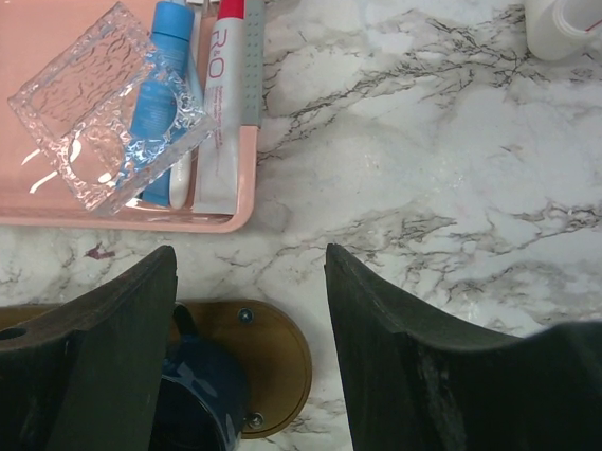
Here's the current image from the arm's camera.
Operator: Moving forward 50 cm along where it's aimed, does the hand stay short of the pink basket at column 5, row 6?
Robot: No
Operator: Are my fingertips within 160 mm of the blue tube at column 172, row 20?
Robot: No
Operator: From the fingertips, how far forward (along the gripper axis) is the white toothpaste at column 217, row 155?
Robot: 13.7 cm
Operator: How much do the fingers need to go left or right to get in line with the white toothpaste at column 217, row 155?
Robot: 2.9 cm left
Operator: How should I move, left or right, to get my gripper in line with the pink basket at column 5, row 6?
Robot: Left
